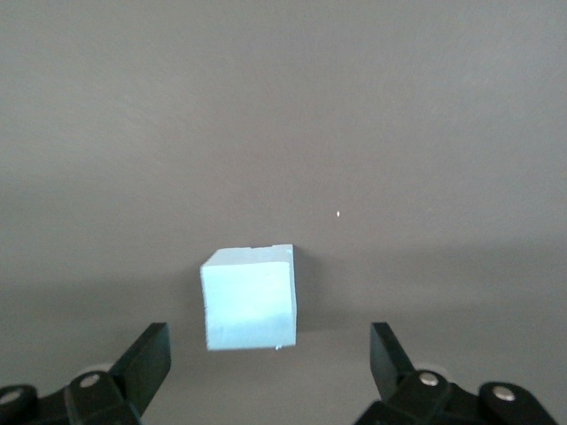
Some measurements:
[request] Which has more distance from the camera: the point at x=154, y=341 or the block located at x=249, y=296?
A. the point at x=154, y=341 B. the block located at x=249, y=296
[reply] B. the block located at x=249, y=296
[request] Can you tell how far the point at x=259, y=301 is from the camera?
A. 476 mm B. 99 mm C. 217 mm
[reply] C. 217 mm
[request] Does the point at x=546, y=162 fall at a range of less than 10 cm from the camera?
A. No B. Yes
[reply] A. No
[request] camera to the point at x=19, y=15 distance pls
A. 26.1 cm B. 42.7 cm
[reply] A. 26.1 cm
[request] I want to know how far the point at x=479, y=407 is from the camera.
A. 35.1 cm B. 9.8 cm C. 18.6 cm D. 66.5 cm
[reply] B. 9.8 cm
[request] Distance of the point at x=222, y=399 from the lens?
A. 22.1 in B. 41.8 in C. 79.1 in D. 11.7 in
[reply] D. 11.7 in
